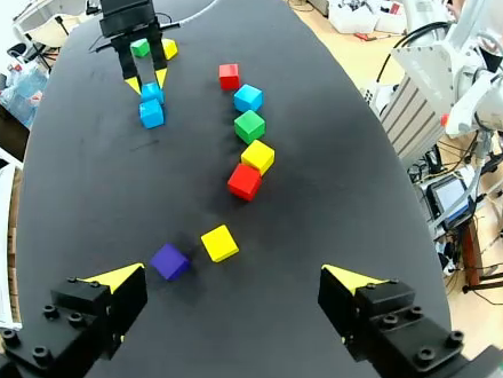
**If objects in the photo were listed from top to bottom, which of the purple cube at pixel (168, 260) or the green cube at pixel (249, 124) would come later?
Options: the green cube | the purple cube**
the purple cube

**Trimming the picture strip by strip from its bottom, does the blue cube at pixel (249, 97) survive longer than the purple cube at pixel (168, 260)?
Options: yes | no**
yes

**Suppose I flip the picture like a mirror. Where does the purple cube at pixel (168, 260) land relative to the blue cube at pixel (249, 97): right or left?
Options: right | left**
right

